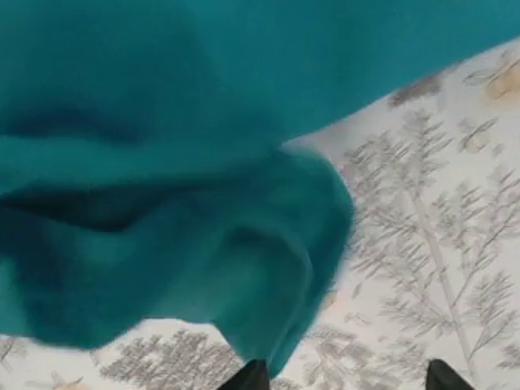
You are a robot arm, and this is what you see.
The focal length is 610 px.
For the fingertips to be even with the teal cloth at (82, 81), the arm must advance 6 cm.
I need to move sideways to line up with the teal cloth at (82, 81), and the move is 7 cm left.
